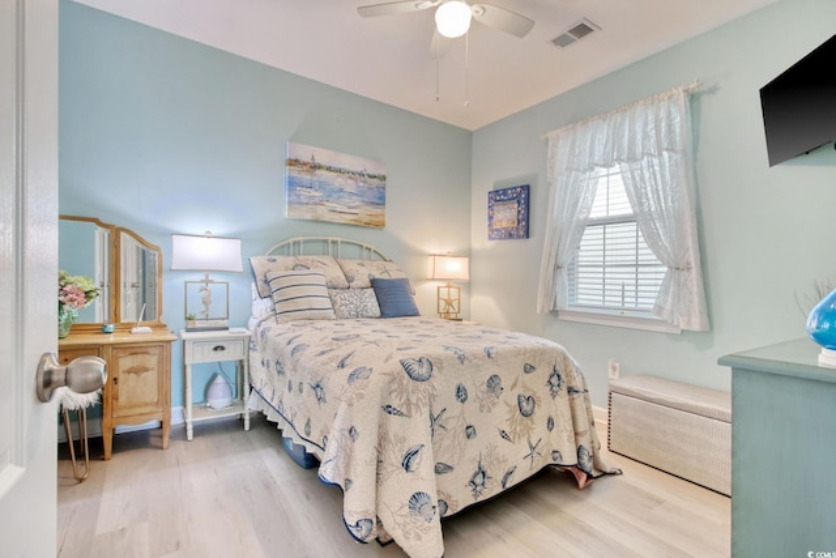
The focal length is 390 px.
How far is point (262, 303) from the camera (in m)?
2.957
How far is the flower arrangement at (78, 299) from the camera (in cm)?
222.1
